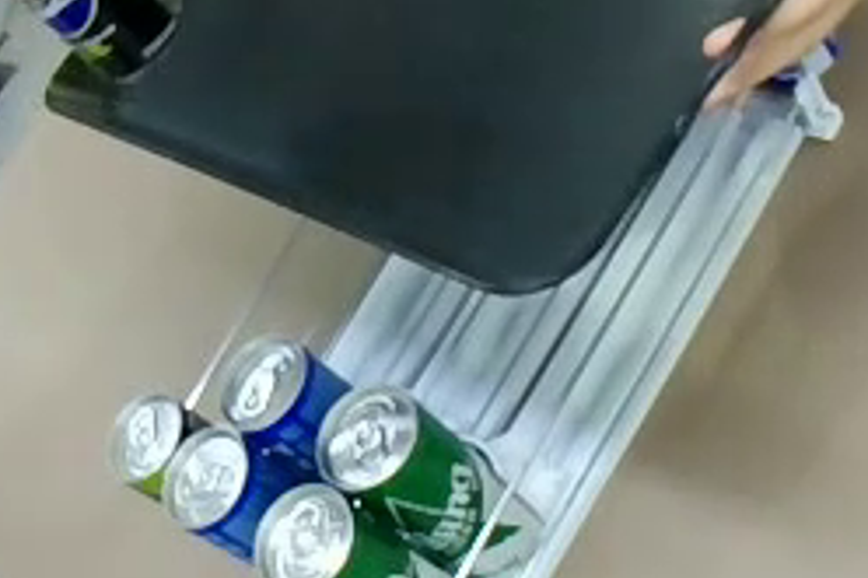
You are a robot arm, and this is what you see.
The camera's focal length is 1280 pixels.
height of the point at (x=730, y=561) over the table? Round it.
0 centimeters
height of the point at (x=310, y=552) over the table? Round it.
14 centimeters
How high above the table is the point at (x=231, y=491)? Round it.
14 centimeters
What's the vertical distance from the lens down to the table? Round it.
56 centimeters
